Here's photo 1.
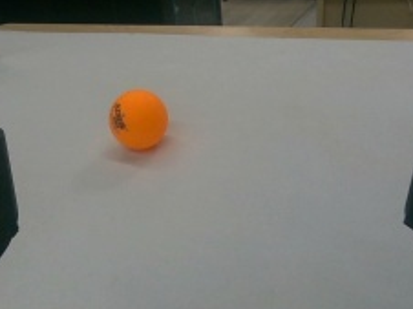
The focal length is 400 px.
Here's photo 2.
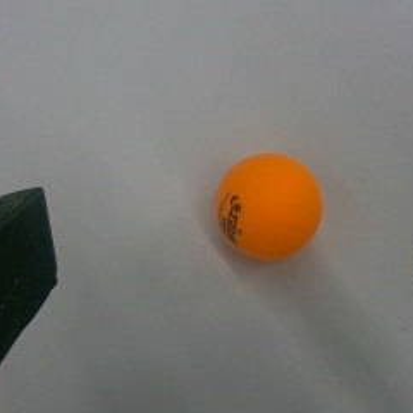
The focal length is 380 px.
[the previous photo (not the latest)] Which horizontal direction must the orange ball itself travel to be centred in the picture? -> right
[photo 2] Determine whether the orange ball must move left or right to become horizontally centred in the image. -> left
